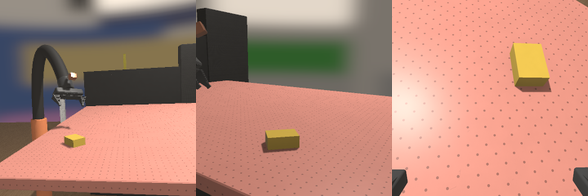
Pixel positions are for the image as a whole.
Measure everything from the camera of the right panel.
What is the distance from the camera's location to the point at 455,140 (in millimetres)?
226

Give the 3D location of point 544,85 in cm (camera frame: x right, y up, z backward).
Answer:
(8.9, 2.0, -28.3)

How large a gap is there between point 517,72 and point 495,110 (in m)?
0.067

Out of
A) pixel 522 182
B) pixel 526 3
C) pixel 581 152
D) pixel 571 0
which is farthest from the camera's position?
pixel 571 0

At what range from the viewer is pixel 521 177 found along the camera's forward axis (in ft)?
0.711

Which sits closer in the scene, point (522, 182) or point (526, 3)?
point (522, 182)

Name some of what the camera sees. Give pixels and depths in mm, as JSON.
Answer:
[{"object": "block", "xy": [529, 65], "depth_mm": 264}]

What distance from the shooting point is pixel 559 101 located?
0.897 ft

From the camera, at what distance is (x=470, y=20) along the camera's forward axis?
1.075 feet

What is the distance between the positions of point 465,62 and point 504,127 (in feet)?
0.406

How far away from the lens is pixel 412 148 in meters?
0.215

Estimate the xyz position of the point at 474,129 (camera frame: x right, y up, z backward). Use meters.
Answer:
(-0.021, -0.043, -0.236)

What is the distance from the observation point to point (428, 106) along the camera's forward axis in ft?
0.792

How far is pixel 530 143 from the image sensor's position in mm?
237

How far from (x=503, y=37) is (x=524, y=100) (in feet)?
0.430

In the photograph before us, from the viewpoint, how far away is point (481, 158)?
220 millimetres

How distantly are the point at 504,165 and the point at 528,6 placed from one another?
327mm

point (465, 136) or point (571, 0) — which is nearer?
point (465, 136)
